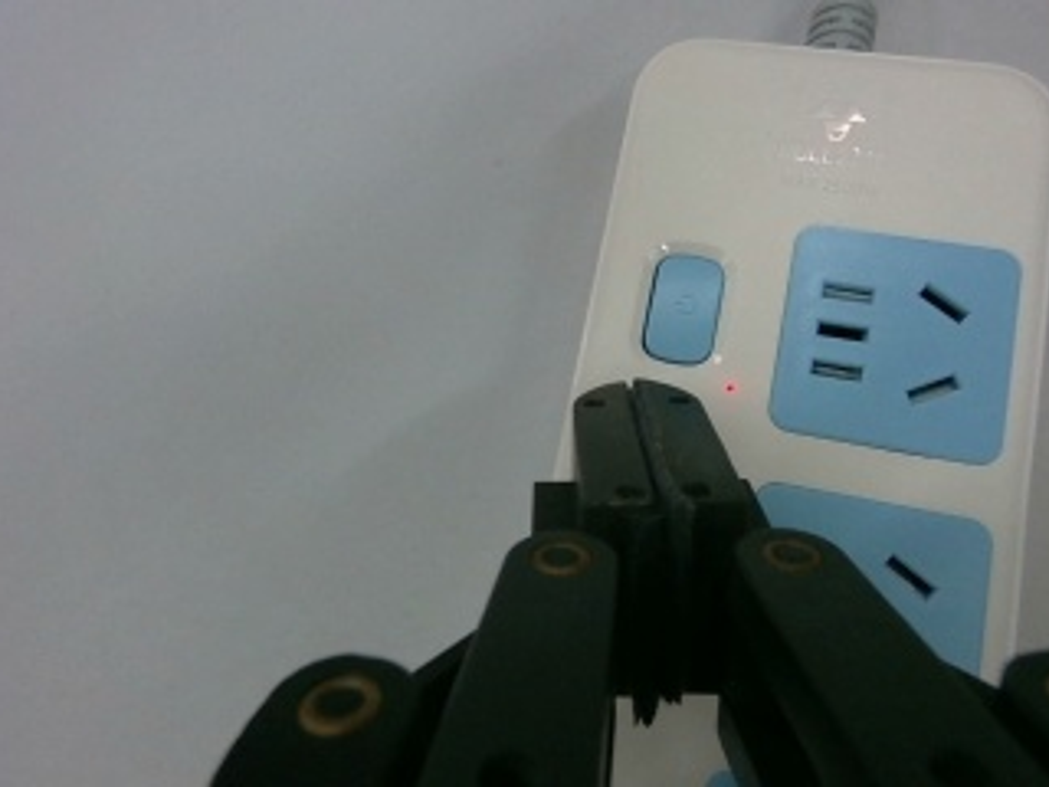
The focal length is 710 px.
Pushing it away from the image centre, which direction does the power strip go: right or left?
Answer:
right
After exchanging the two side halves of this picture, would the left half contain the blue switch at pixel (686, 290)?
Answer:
yes
